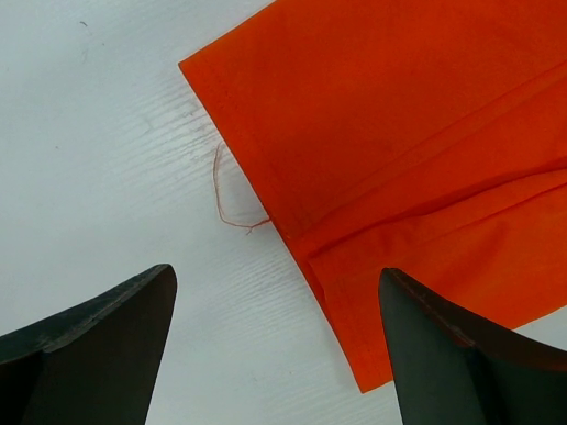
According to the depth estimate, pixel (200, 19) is 250 mm from the camera.
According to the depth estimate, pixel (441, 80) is 247 mm from the camera.
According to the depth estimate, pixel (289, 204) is 264 mm from the camera.
